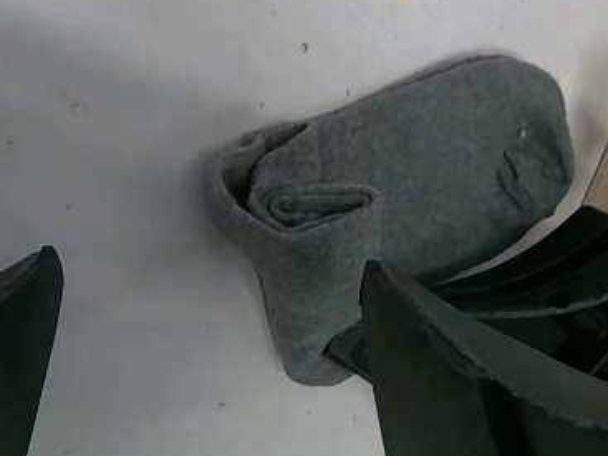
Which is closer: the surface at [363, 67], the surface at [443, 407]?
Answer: The surface at [443, 407]
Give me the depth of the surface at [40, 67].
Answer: 0.153 m
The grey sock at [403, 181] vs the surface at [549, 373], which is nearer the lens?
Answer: The surface at [549, 373]
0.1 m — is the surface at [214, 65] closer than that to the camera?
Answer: No
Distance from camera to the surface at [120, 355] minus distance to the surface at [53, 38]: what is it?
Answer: 0.044 m
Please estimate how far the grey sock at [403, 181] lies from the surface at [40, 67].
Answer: 0.139 m
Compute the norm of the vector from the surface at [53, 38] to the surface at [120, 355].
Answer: 0.097 m
